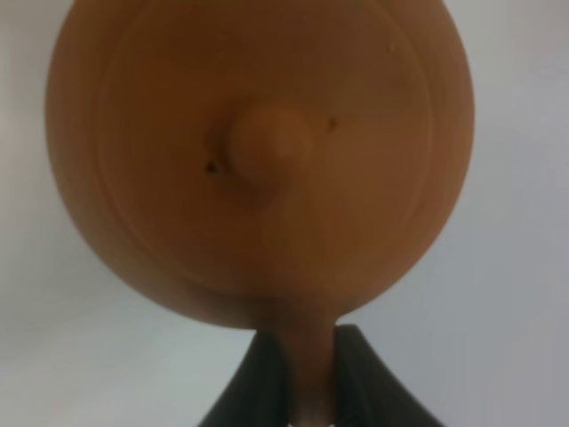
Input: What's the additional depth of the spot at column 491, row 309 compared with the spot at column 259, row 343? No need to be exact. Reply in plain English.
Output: The depth of the spot at column 491, row 309 minus the depth of the spot at column 259, row 343 comes out to 18 cm.
